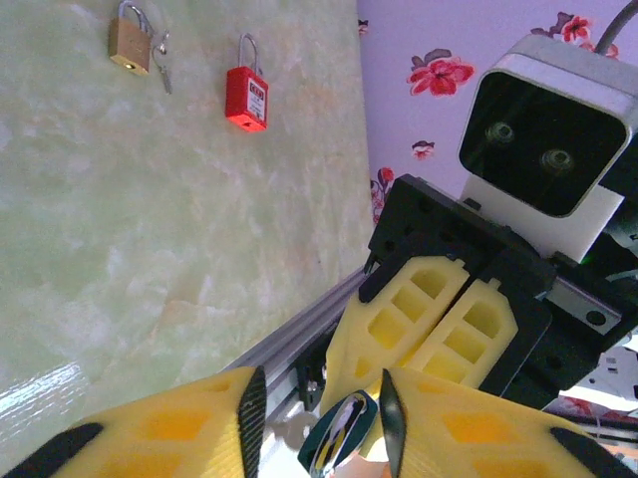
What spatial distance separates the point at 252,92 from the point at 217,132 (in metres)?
0.05

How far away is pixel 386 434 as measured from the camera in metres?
0.10

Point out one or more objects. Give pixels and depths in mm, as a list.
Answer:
- key (161, 62): 277 mm
- red padlock (246, 95): 339 mm
- brass padlock (130, 40): 241 mm

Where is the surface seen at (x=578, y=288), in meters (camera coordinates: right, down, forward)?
(0.096, 0.018, 0.143)

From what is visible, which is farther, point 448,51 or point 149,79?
point 448,51

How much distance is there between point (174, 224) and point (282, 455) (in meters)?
0.28

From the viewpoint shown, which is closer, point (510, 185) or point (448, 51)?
point (510, 185)

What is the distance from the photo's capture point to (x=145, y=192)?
0.856 ft

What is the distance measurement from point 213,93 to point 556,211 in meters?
0.29

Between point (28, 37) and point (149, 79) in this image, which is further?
point (149, 79)

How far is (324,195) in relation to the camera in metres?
0.54

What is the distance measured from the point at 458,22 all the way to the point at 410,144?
0.752ft

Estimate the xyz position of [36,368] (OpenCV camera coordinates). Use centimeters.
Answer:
(-14.2, 6.5, 19.5)

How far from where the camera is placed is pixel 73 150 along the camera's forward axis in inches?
8.48

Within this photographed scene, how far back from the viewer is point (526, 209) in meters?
0.14

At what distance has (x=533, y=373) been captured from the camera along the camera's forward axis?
15.8cm

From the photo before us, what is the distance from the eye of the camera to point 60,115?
0.21 metres

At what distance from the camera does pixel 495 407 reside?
0.07 m
